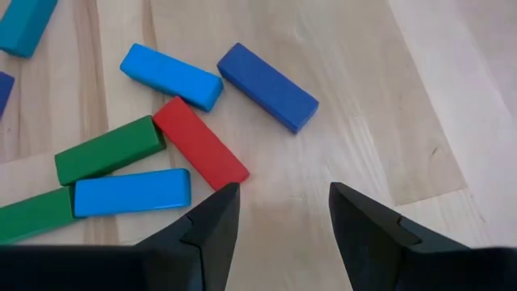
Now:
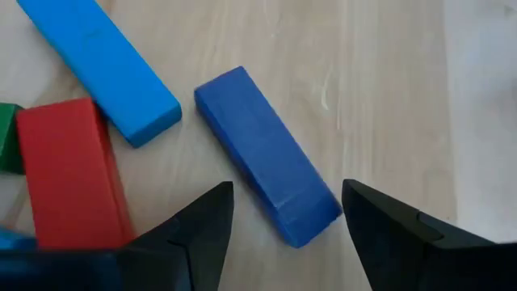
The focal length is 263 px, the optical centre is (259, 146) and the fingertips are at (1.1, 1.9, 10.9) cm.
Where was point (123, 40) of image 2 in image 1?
[176, 61]
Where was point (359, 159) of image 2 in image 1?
[336, 67]
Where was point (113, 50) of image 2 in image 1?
[174, 68]
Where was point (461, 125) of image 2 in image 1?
out of view
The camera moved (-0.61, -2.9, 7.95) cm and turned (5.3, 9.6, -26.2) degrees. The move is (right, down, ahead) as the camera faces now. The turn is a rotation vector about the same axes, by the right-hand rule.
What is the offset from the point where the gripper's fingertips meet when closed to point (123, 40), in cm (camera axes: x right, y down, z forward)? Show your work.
Match in image 1: (176, 61)
Lens distortion: small
With the camera's turn undone = (176, 61) rotated by (-5.3, -9.6, 26.2) degrees = (173, 44)
Shift in x = 173 − 123 = 50 px
Pixels from centre = 173 − 259 = -86 px
Depth = (focal length × move right − pixels from centre × move ahead) ÷ shift = (263 × (-0.61) − (-86) × 7.95) ÷ 50 = (-160.43 − (-683.7)) ÷ 50 = 523.27 ÷ 50 = 10.5 cm
Right of the camera = (x − centre x) × depth ÷ focal length = (123 − 259) × 10.5 ÷ 263 = -5.4 cm
Down from the camera = (y − centre y) × depth ÷ focal length = (40 − 146) × 10.5 ÷ 263 = -4.2 cm
From the fingertips = (right, down, depth) − fingertips = (-5.4, -4.2, 10.5) − (1.1, 1.9, 10.9) = (-6.5, -6.1, -0.4) cm
Is that point where the fingertips would close? no
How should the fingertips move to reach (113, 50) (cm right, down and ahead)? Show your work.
Match in image 1: (174, 68)
Lens distortion: small
With the camera's turn undone = (174, 68) rotated by (-5.3, -9.6, 26.2) degrees = (167, 49)
Shift in x = 167 − 113 = 54 px
Pixels from centre = 167 − 259 = -92 px
Depth = (focal length × move right − pixels from centre × move ahead) ÷ shift = (263 × (-0.61) − (-92) × 7.95) ÷ 54 = (-160.43 − (-731.4)) ÷ 54 = 570.97 ÷ 54 = 10.6 cm
Right of the camera = (x − centre x) × depth ÷ focal length = (113 − 259) × 10.6 ÷ 263 = -5.9 cm
Down from the camera = (y − centre y) × depth ÷ focal length = (50 − 146) × 10.6 ÷ 263 = -3.9 cm
From the fingertips = (right, down, depth) − fingertips = (-5.9, -3.9, 10.6) − (1.1, 1.9, 10.9) = (-7.0, -5.8, -0.3) cm
Is that point where the fingertips would close? no
